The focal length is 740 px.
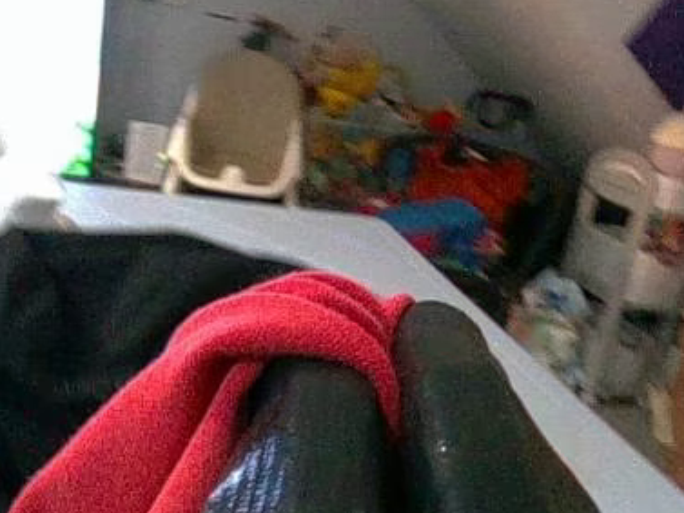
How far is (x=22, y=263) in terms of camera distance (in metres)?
0.298

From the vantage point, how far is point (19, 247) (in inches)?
12.08

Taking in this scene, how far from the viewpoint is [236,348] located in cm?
7.9

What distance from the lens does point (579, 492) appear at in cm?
6.5

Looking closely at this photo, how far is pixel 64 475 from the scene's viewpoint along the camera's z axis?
0.086m

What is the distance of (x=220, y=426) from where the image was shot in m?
0.077

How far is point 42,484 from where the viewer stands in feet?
0.288

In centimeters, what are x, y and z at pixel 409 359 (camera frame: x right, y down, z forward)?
(0.7, 1.1, 8.0)

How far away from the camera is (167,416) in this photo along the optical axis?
0.081 metres

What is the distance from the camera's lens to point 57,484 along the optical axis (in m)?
0.086
